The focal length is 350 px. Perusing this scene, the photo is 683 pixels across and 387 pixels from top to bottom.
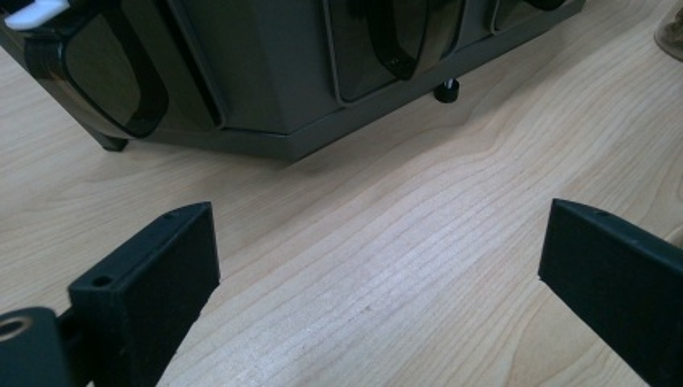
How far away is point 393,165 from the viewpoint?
0.223 meters

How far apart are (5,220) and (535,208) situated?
1.036ft

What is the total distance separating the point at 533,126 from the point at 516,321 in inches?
5.27

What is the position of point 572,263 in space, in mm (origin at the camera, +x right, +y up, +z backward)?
(56, -17, -85)

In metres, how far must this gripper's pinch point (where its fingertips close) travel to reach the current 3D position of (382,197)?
0.099

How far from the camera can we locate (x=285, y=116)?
17.5 cm

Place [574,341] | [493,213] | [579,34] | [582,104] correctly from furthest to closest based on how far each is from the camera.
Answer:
[579,34], [582,104], [493,213], [574,341]

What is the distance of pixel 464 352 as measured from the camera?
165 millimetres

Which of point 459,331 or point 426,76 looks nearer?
point 459,331

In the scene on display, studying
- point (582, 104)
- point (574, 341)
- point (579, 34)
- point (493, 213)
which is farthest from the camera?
point (579, 34)

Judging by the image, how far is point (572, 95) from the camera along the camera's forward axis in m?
0.250

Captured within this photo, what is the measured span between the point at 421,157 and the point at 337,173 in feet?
0.181

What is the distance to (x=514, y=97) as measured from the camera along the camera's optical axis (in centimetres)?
25.2

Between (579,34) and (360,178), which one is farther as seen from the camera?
(579,34)

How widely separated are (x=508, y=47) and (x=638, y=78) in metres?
0.095

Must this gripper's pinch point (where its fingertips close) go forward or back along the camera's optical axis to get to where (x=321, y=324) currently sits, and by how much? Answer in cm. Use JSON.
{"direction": "forward", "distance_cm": 6.0}

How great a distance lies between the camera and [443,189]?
0.698ft

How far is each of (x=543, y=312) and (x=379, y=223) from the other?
9.4 cm

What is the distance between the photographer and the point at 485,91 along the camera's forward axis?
25.7 cm

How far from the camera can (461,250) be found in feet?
0.632

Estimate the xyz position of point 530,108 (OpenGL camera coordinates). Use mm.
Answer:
(133, 60, -245)

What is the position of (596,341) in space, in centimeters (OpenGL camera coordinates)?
(12.0, -6.9, -16.3)

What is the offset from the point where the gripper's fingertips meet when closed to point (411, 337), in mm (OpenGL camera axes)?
(24, -62, -56)

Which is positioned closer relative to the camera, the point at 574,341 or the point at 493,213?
the point at 574,341

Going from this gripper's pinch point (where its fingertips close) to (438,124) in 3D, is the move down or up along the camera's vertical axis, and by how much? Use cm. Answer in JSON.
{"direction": "up", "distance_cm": 5.5}

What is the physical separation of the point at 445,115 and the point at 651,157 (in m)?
0.129

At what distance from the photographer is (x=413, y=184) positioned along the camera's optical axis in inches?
8.47
